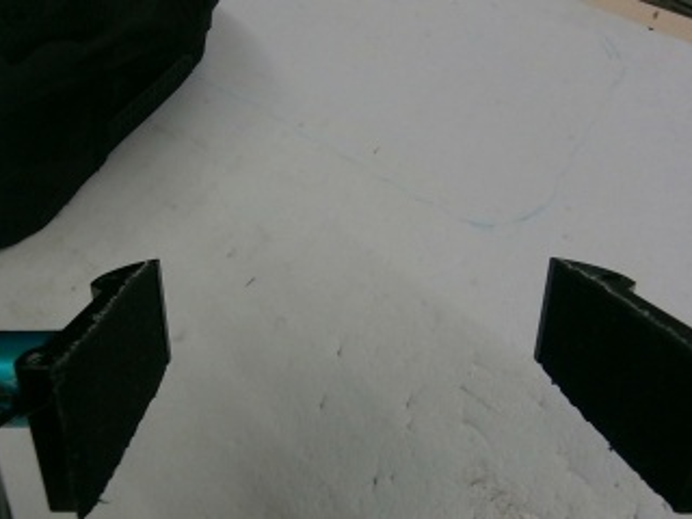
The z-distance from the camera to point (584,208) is 0.211 m.
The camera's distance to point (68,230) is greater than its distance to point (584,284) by 0.084 m.
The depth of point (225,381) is 0.153 m.
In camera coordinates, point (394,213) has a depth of 0.199 m.
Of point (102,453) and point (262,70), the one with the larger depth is point (262,70).
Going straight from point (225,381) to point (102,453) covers 0.084 m.
